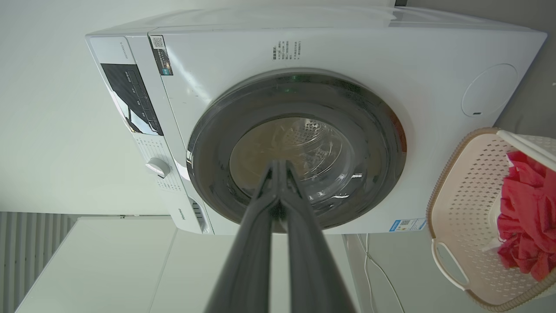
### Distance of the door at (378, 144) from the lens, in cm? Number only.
44.2

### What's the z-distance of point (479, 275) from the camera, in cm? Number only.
42.0

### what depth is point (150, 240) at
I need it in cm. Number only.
179.9

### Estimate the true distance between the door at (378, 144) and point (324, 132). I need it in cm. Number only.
13.0

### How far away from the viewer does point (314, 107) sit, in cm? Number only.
39.4

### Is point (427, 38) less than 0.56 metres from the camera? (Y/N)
Y.

